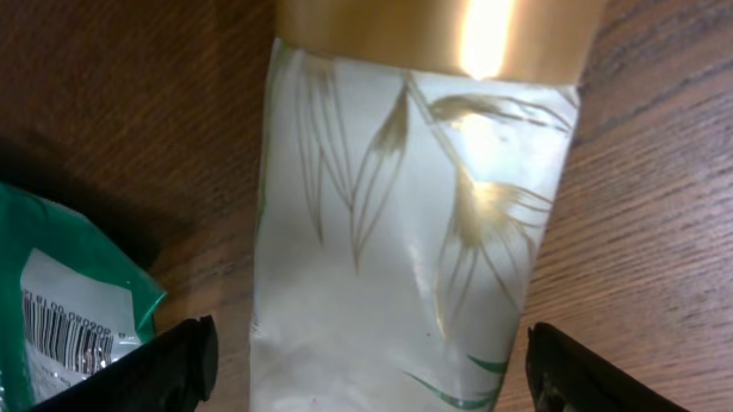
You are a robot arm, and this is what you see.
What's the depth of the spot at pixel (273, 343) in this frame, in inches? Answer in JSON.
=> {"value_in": 3.7}
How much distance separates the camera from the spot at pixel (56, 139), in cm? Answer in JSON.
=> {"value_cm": 12.5}
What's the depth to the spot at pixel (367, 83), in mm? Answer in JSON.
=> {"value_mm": 72}
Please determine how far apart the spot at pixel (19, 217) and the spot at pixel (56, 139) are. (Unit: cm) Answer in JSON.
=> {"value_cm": 3.0}
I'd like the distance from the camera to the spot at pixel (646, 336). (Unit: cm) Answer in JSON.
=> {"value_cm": 10.4}
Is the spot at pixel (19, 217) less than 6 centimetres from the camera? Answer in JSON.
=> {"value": false}
